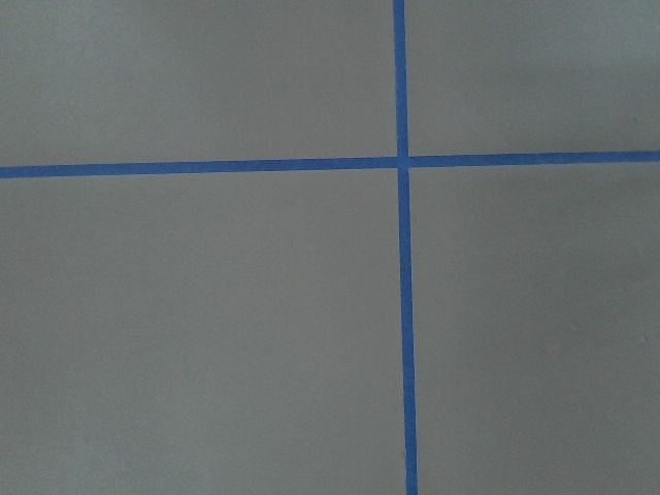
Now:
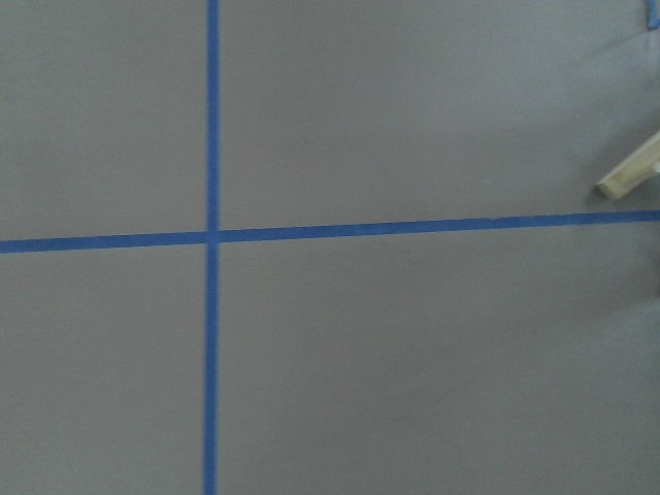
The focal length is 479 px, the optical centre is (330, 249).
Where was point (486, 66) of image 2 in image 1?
out of view
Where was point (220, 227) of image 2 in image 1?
[409, 153]
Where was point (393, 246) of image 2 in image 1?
[572, 176]
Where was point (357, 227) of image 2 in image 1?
[538, 157]
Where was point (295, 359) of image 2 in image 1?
[475, 277]
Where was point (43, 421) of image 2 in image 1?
[254, 320]
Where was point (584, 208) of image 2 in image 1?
out of view
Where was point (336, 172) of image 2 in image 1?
[520, 103]
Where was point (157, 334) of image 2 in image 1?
[352, 249]
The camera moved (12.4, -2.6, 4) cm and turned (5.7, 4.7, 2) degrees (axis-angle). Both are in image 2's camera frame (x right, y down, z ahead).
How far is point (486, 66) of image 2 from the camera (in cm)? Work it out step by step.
Same point in image 1: out of view, so can't triangulate
Depth ≈ 43.1 cm
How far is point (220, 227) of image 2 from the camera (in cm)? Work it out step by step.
Same point in image 1: (409, 153)
Lens distortion: small
Without the rotation = (409, 153) rotated by (-5.7, -4.7, -2) degrees = (366, 201)
Disparity in x = 366 - 220 = 146 px
Pixels from centre = 366 - 330 = 36 px
Depth = (focal length · move right - pixels from centre · move ahead) / disparity = (479 · 12.4 - 36 · 4) / 146 = (5939.6 - 144) / 146 = 5795.6 / 146 = 39.7 cm
